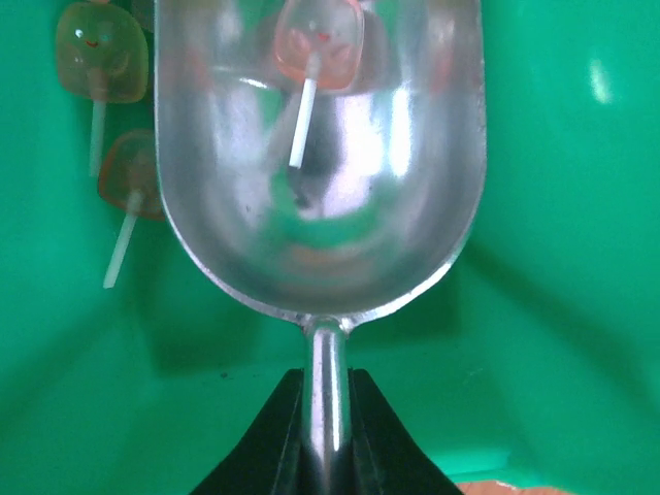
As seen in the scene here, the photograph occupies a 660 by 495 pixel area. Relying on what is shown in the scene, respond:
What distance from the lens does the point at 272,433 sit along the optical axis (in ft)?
0.208

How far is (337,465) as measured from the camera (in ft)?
0.218

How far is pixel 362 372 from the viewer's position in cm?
8.7

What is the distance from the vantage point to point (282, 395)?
77mm

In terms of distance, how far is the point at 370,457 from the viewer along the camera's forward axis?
0.057 metres

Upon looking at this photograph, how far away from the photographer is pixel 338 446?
0.067 m

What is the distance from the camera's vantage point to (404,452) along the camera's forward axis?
0.190 ft
